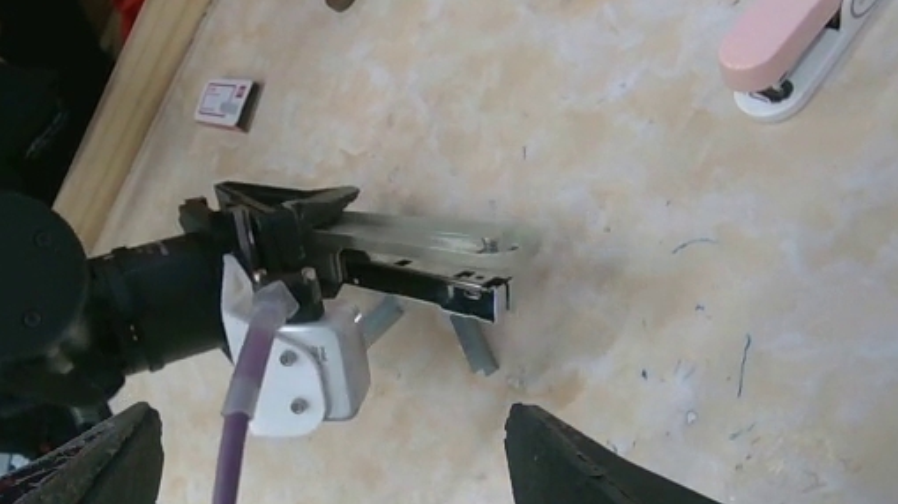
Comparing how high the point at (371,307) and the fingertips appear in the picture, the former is higher.
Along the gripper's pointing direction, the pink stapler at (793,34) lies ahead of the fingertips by 15.4 cm.
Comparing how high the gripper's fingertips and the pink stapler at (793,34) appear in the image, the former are lower.
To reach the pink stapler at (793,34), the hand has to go right.
